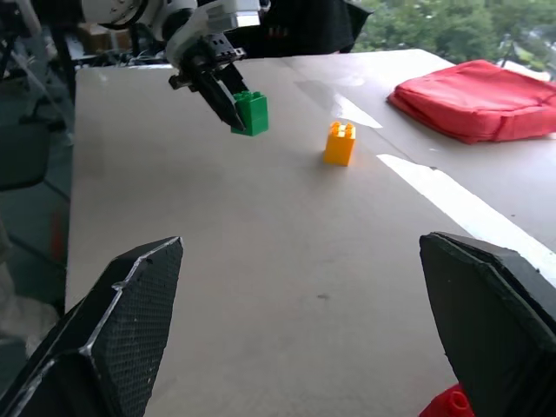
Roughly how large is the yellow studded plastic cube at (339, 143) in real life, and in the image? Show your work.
Physical span ≈ 4.6 cm
Edge pixels: (335, 164), (344, 125)
Apparent span = sqrt((344 - 335)^2 + (164 - 125)^2) = 40 px
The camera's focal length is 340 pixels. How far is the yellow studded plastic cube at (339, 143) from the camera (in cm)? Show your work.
Distance from the camera = focal length * physical span / apparent span = 340 * 4.6 / 40 = 39.1 cm
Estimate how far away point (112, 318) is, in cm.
6.2
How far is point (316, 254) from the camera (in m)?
0.295
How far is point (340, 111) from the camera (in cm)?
53.2
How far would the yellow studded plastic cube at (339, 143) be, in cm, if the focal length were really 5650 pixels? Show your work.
Distance from the camera = focal length * physical span / apparent span = 5650 * 4.6 / 40 = 649.7 cm
